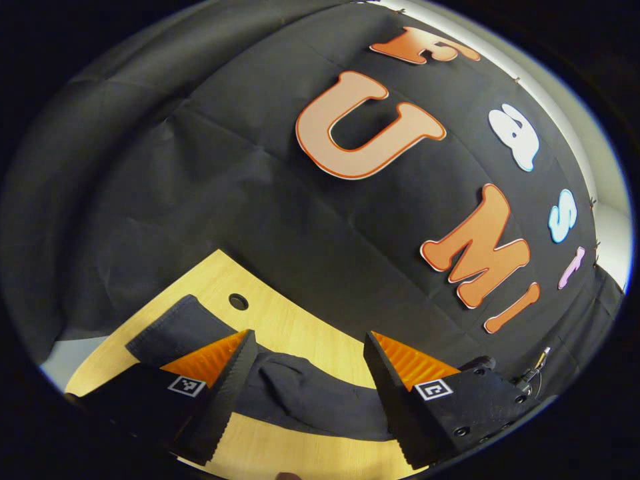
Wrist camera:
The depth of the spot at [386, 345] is 4.6 inches.
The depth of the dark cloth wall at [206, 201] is 23.3 inches.
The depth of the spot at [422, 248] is 21.1 inches.
